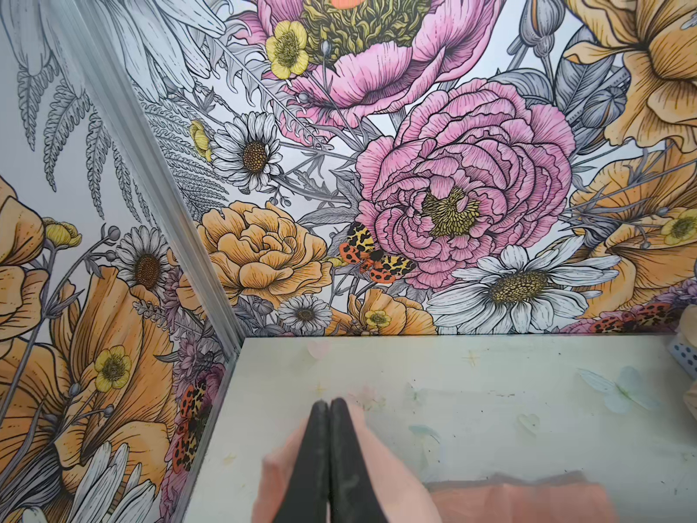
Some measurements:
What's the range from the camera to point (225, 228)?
54.9 cm
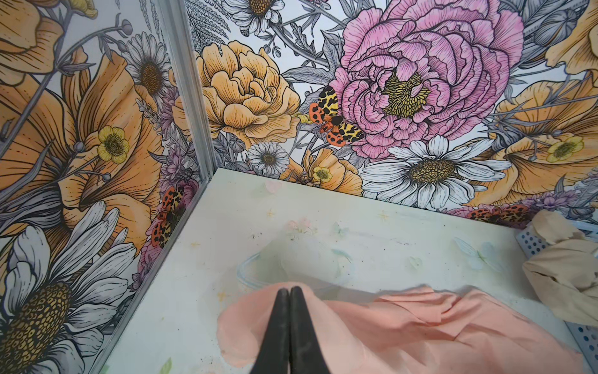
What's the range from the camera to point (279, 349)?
6.4 cm
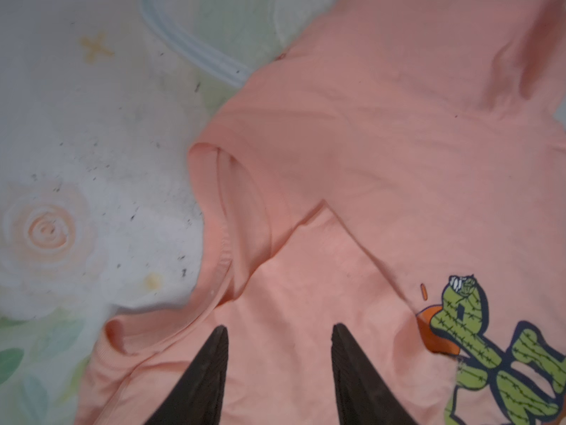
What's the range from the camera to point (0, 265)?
17.2 cm
